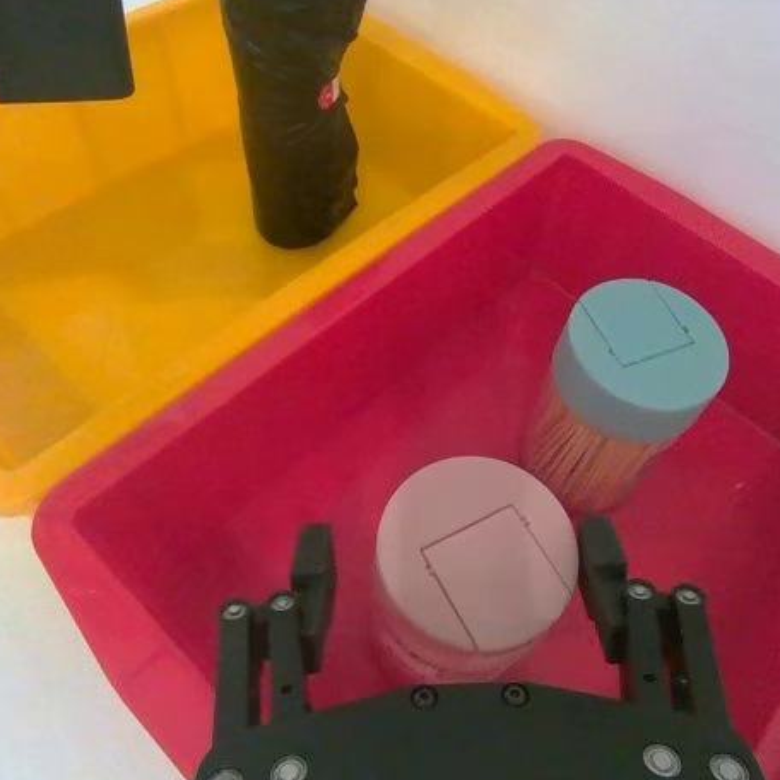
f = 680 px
Find which of the pink-lidded jar seen at (x=476, y=567) and the blue-lidded jar seen at (x=638, y=373) lies farther from the camera. The blue-lidded jar
Set the gripper width for the pink-lidded jar seen at (x=476, y=567): how wide is it? 0.050 meters
